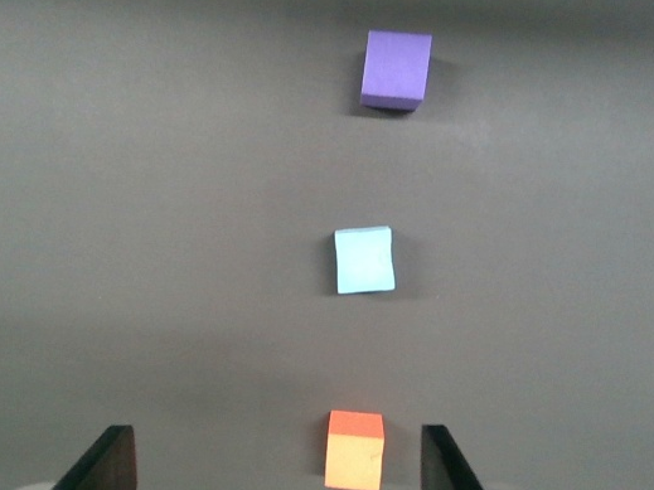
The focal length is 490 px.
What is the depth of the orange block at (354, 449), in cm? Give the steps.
Actual size ≈ 8.4 cm
Edge pixels: (351, 489), (358, 412)
Size in pixels = √((358 − 351)² + (489 − 412)²) = 77 px
Distance = focal length × actual size ÷ size in pixels = 490 × 8.4 ÷ 77 = 53.5 cm
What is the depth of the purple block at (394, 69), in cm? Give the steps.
Actual size ≈ 6.1 cm
Edge pixels: (364, 66), (426, 74)
Size in pixels = √((426 − 364)² + (74 − 66)²) = 63 px
Distance = focal length × actual size ÷ size in pixels = 490 × 6.1 ÷ 63 = 47.4 cm
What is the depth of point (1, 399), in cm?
62.8
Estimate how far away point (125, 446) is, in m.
0.145
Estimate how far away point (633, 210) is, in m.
0.520
